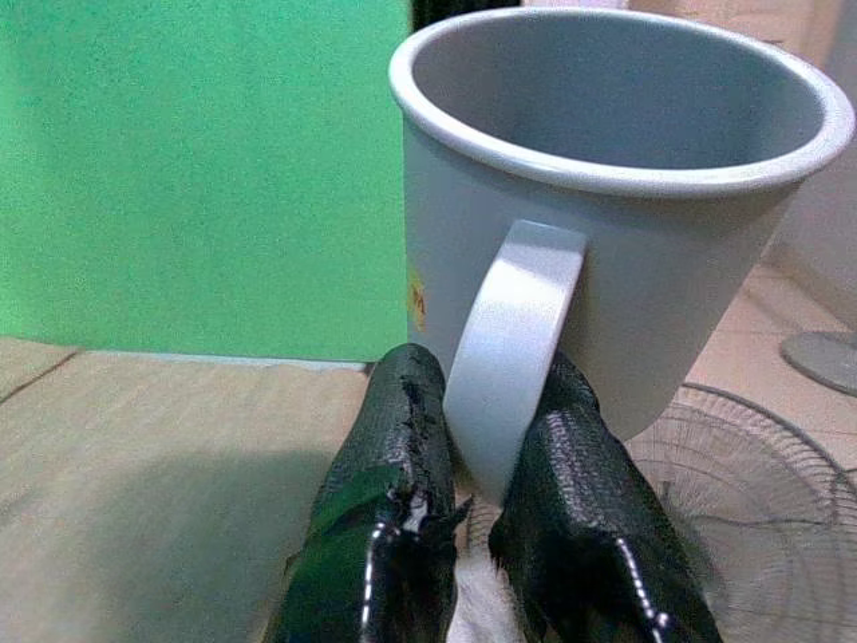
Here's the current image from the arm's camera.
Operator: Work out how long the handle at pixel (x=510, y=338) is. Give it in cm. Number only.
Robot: 3.8
